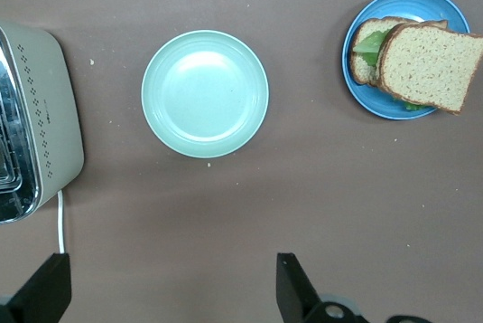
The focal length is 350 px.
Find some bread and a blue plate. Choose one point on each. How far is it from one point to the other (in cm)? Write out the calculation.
Bread: at (427, 64), depth ≈ 49.7 cm
Blue plate: at (415, 4), depth ≈ 54.1 cm
Offset across the image ≈ 10.3 cm
Depth offset = 54.1 - 49.7 = 4.4 cm
Distance = sqrt(offset across the image^2 + depth offset^2) = sqrt(10.3^2 + 4.4^2) = 11.2 cm
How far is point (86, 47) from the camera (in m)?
0.559
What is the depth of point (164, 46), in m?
0.530
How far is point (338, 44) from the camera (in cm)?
55.7
